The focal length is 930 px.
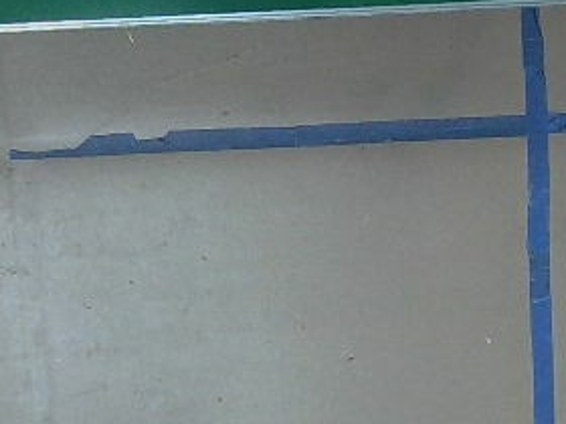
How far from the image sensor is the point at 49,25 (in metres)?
0.380

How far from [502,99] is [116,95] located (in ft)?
0.599

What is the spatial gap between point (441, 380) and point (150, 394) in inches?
5.65

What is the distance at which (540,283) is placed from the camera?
17.34 inches

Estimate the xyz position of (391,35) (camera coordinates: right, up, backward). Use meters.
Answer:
(0.051, 0.083, -0.438)

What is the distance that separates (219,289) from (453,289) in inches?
4.48

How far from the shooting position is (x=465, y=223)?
1.451 ft

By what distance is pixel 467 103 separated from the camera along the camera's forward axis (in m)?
0.436

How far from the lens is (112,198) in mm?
464

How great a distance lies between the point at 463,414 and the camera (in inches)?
17.81

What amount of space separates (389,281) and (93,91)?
6.56 inches

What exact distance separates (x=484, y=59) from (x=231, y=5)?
0.429 ft

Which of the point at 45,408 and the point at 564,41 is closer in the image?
the point at 564,41

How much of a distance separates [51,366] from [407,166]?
200mm

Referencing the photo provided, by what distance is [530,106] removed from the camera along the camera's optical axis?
1.419ft

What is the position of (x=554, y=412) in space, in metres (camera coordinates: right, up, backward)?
(0.133, -0.099, -0.446)

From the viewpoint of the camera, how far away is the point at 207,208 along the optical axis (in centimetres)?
45.8

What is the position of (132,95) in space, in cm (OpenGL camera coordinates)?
(-7.0, 5.5, -45.8)

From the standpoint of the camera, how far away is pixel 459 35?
1.423ft
